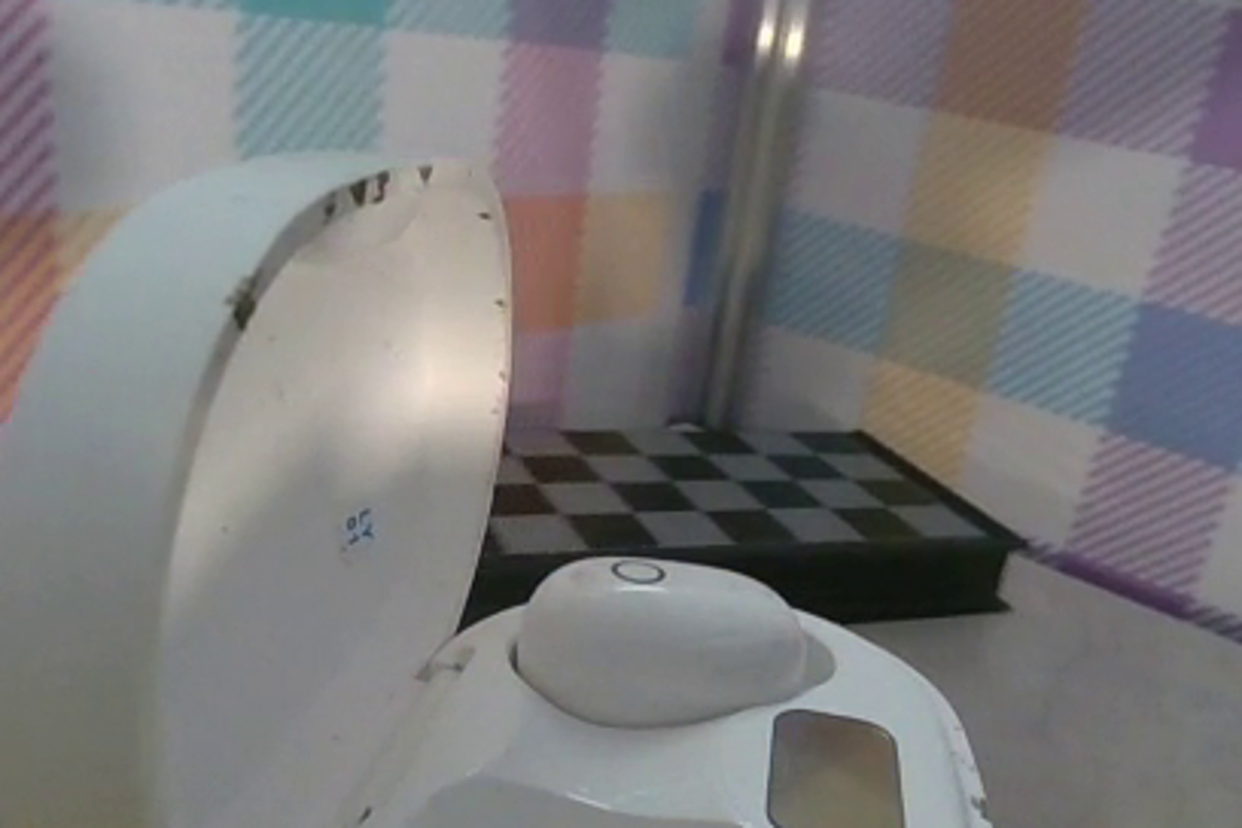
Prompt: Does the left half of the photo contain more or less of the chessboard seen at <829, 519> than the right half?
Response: Less.

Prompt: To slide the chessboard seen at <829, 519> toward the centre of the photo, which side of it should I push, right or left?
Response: Right.

